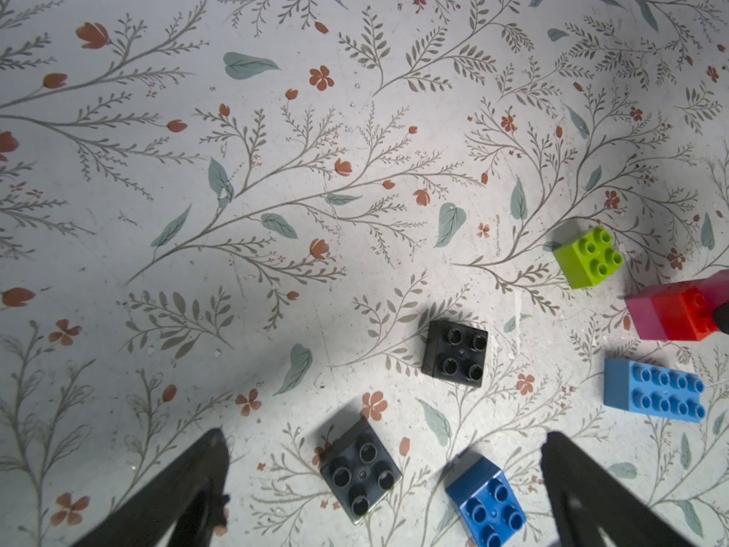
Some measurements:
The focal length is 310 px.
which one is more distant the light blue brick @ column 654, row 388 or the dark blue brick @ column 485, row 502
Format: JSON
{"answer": "light blue brick"}
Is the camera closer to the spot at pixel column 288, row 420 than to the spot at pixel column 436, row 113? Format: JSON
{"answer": true}
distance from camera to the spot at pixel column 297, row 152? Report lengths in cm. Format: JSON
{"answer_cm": 19.9}
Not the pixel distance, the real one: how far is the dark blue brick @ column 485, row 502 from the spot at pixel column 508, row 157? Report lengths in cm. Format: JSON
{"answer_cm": 21.5}
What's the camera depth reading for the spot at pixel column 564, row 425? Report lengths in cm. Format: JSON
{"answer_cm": 19.7}
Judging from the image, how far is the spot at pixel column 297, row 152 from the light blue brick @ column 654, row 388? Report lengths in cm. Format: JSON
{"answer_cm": 28.2}
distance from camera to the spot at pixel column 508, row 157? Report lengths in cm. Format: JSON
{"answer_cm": 22.4}
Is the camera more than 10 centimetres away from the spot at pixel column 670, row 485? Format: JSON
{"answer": true}
